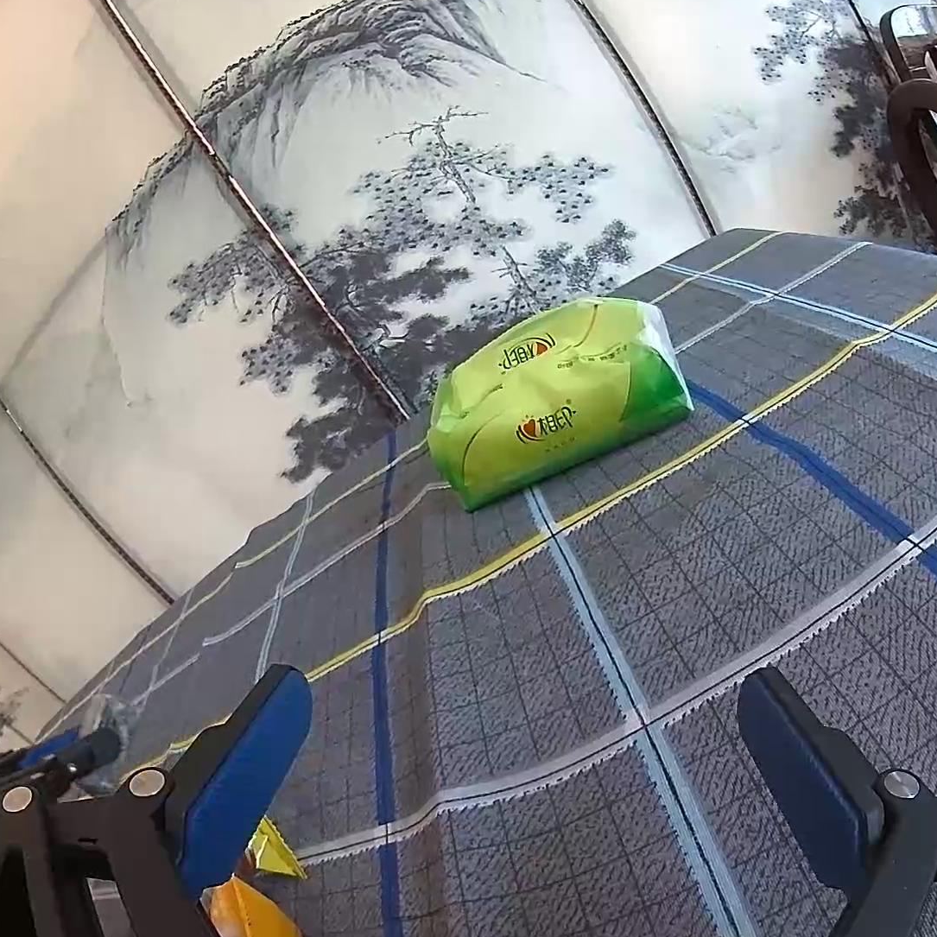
object length the green tissue pack at pixel (579,378):
13.5 centimeters
depth at the green tissue pack at pixel (579,378):
25.4 centimeters
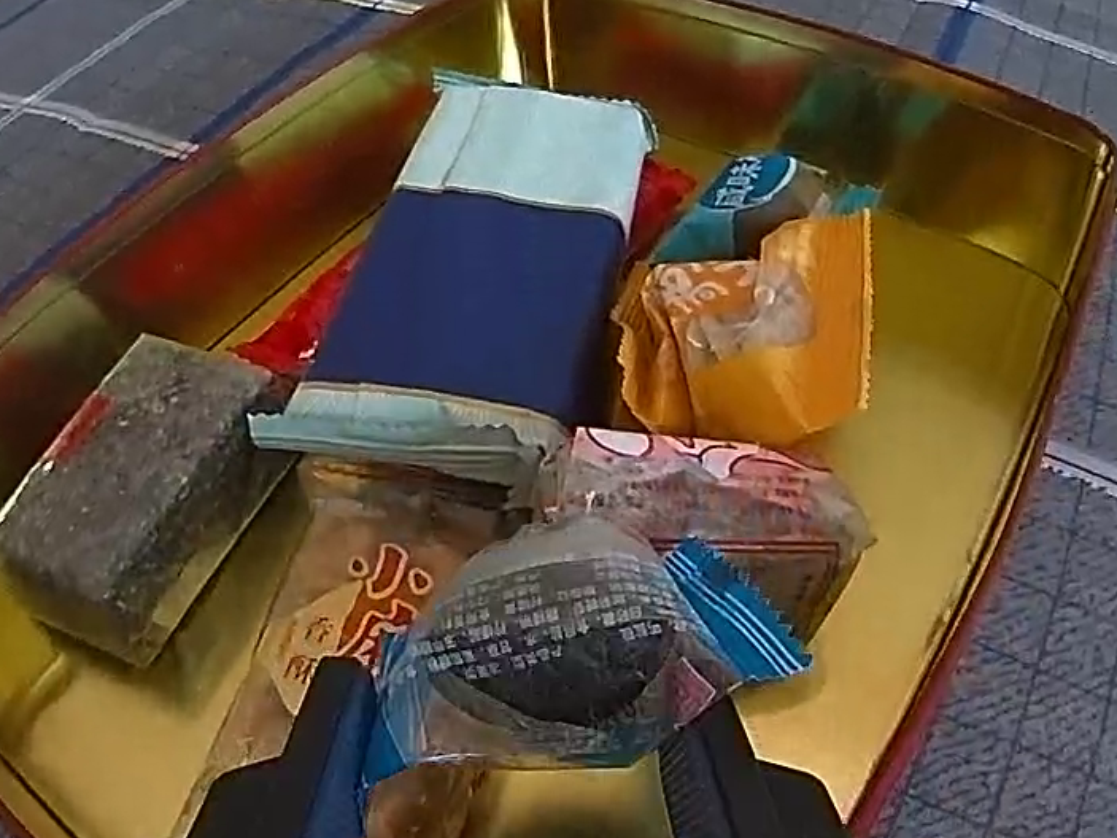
depth at the orange packet at pixel (733,349):
17.0 centimeters
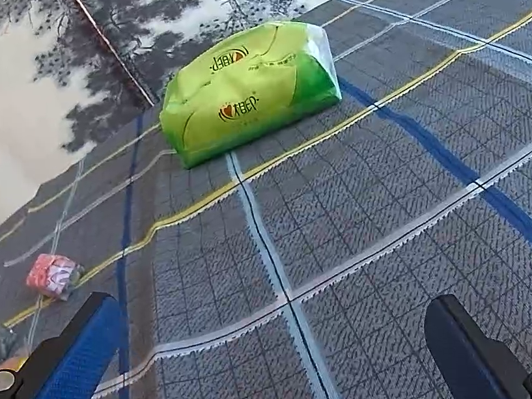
depth at the green pack at pixel (267,77):
28.0 centimeters
